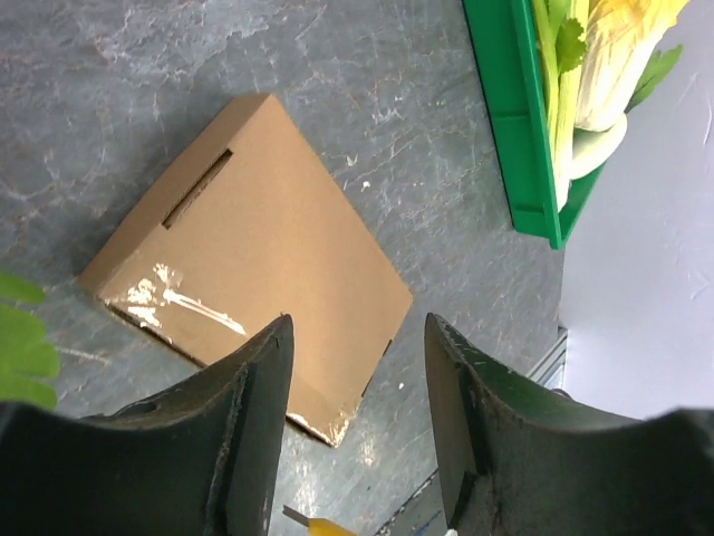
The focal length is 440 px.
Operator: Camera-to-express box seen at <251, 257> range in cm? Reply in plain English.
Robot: The camera sees the express box seen at <251, 257> at a depth of 23 centimeters.
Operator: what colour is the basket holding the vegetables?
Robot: the basket is green.
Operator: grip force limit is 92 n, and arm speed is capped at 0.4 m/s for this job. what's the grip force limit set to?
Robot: 92 n
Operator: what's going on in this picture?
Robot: a gripper's two black fingers are over a grey marbled surface with a closed cardboard box on it and a basket of vegetables at the top right.
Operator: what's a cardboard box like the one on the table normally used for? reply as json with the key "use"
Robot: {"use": "packing, storing or shipping things"}
